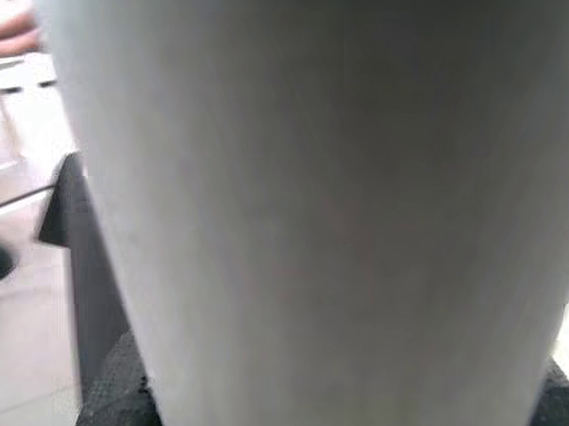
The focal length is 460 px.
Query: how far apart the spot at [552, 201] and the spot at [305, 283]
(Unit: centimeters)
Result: Roughly 2.4 cm
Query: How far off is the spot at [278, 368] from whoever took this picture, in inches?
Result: Roughly 2.0 in
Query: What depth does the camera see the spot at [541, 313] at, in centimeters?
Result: Roughly 5.1 cm
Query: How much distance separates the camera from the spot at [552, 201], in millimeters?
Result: Roughly 44 mm
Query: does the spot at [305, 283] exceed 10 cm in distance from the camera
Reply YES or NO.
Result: NO
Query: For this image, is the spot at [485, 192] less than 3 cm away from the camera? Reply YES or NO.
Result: NO
